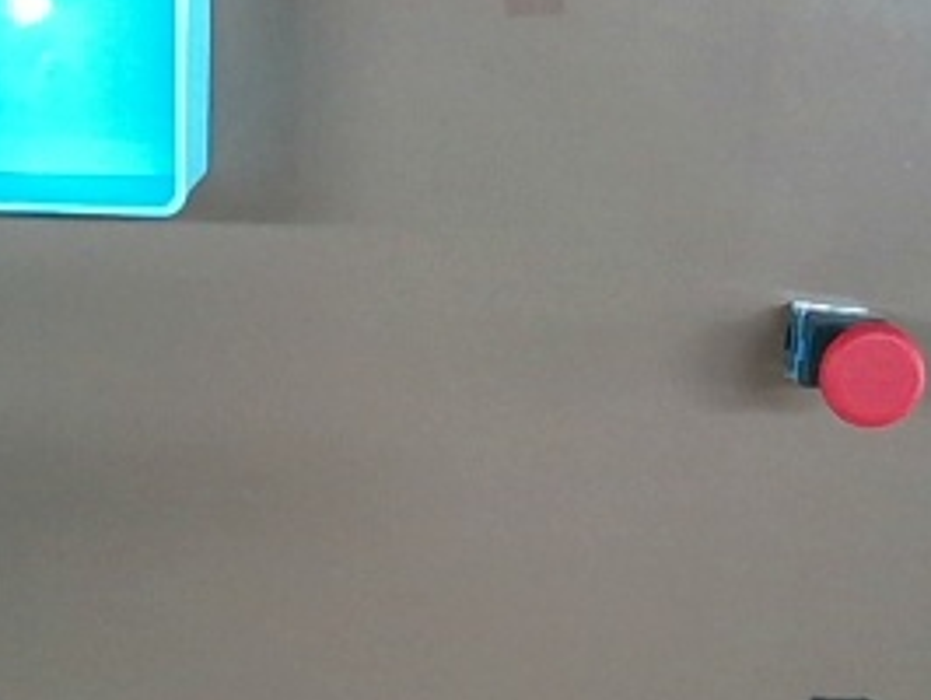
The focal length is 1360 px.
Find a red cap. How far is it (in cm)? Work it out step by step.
Pixel: (876, 365)
Endpoints: (820, 374), (925, 374)
Span in pixels = 925 − 820 = 105 px
True span ≈ 3.8 cm
Distance = focal length × true span / span in pixels = 1360 × 3.8 / 105 = 49.2 cm
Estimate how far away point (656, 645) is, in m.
0.577
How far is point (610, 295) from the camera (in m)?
0.563
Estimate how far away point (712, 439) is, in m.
0.569
